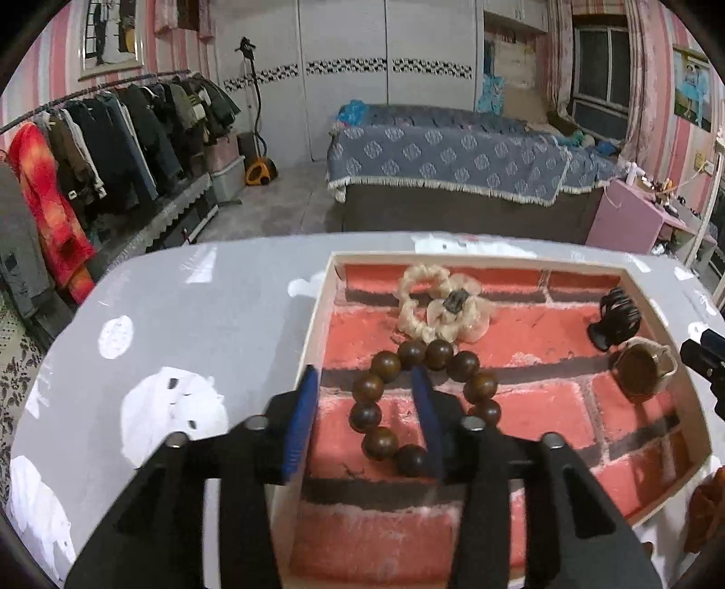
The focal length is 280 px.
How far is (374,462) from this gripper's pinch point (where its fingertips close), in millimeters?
64

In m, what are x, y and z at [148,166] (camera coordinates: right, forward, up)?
(-1.225, 1.107, 0.749)

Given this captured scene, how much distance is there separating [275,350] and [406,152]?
1.235 metres

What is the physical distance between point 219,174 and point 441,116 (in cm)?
229.0

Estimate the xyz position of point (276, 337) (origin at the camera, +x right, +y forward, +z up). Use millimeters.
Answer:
(-70, 217, -33)

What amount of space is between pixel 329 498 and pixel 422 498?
0.174 feet

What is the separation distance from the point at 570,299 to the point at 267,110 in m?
3.458

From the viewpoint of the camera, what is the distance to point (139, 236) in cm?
121.4

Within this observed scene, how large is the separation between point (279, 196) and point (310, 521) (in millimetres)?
2589

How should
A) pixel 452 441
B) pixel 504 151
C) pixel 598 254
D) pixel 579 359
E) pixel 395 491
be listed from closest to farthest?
pixel 452 441 → pixel 395 491 → pixel 579 359 → pixel 598 254 → pixel 504 151

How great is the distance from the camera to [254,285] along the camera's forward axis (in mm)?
263

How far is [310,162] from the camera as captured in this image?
3.093 metres

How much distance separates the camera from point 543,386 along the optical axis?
0.168m

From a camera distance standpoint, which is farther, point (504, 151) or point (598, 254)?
point (504, 151)

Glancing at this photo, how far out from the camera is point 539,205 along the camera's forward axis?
4.350 ft

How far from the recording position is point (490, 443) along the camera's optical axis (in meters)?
0.066

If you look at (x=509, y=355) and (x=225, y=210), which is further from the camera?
(x=225, y=210)

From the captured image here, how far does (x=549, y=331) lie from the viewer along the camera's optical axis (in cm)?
20.5

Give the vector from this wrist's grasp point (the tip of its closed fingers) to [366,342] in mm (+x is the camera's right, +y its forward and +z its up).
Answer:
(3, 80, 0)

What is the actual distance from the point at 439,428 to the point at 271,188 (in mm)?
2875

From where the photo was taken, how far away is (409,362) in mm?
184

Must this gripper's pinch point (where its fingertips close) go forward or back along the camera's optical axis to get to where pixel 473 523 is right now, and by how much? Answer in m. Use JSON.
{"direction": "back", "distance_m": 0.090}

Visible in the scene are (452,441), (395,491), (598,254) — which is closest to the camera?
(452,441)

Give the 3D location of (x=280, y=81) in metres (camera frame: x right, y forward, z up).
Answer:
(-0.939, 2.349, 2.445)

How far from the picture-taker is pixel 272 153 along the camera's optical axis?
9.604ft

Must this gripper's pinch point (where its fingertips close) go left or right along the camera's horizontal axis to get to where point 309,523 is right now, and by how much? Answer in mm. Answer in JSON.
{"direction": "left", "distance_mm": 30}
